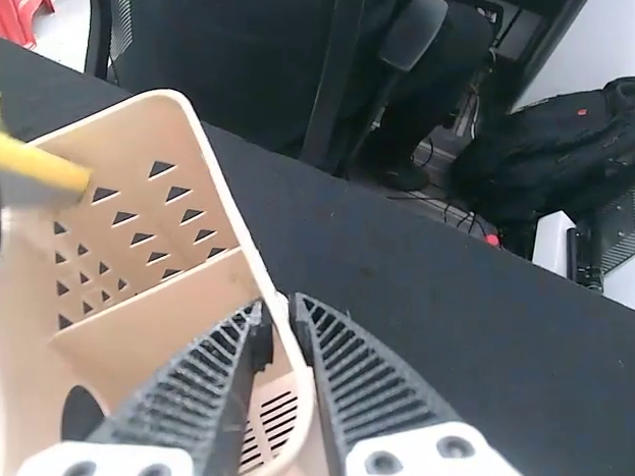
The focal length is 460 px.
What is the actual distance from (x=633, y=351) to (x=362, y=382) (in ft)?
1.133

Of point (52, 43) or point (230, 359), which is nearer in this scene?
point (230, 359)

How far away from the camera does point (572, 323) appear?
351 mm

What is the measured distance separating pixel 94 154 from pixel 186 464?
167 mm

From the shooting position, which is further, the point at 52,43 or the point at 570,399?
the point at 52,43

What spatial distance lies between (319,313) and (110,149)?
5.33 inches

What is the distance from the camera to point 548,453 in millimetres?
296

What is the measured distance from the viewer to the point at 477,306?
1.124ft

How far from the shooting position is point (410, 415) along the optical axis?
0.088 metres

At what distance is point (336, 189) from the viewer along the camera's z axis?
377mm

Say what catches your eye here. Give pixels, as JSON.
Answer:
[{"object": "dark bag", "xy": [570, 146]}]

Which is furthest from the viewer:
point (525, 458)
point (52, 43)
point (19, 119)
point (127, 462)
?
point (52, 43)

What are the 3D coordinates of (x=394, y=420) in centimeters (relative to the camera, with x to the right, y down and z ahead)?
(1.4, 3.4, 8.7)

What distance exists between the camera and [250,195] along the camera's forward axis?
35.6cm

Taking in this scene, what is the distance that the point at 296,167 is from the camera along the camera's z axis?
38.1 centimetres

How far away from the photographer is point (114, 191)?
21.6cm

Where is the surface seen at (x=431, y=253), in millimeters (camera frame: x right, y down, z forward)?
(88, 12, 360)
